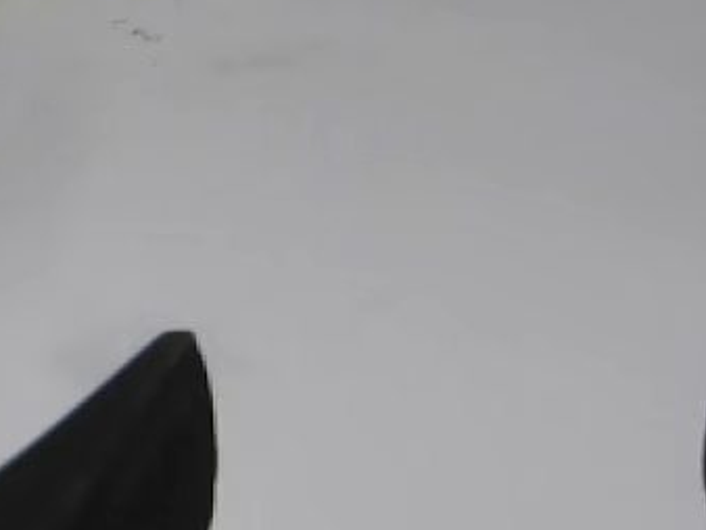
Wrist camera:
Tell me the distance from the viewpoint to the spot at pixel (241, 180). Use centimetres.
40.0 centimetres.
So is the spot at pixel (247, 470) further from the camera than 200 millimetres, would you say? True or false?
True.
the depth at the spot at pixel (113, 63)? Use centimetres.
43.4 centimetres.
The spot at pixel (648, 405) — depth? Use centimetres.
34.4 centimetres.
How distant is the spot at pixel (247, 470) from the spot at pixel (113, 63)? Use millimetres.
190 millimetres.
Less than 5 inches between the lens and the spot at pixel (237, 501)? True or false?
False.
